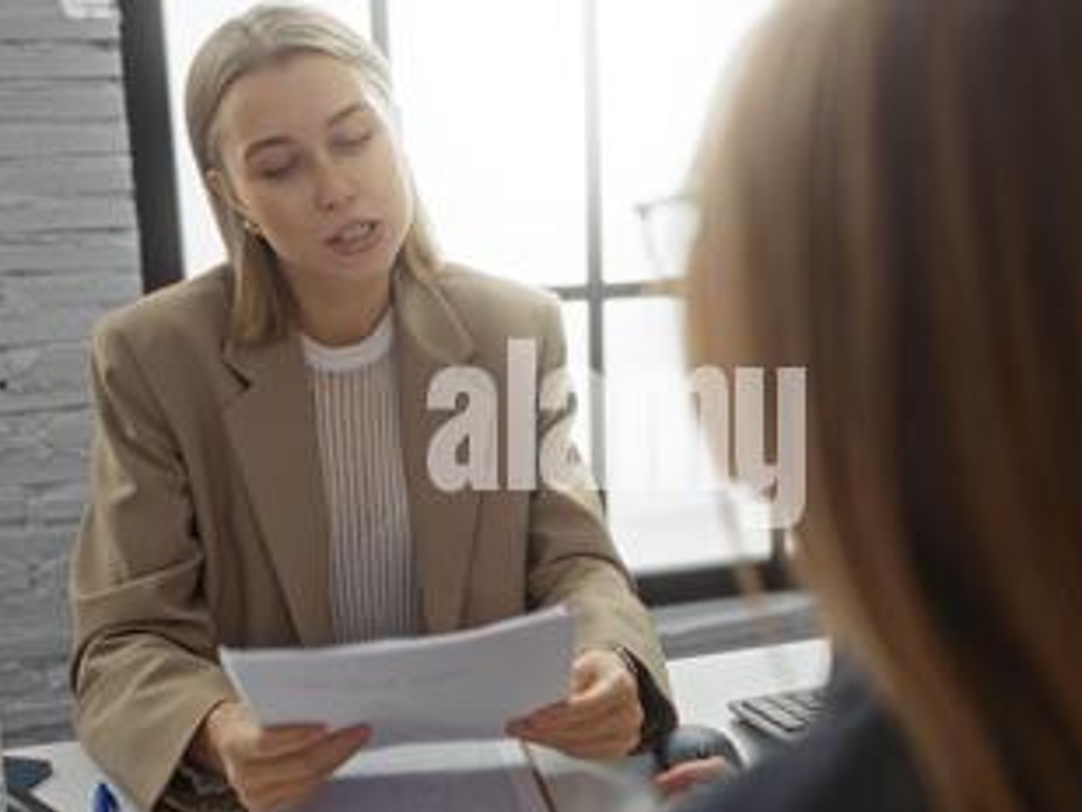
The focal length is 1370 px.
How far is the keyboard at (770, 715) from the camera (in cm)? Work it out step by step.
Opposite edges: (729, 710), (825, 693)
Physical size ≈ 7.4 cm
Size in the image = √((825 - 729)² + (710 - 693)²) = 97 px
Distance = focal length · physical size / size in the image = 1370 · 7.4 / 97 = 104.5 cm
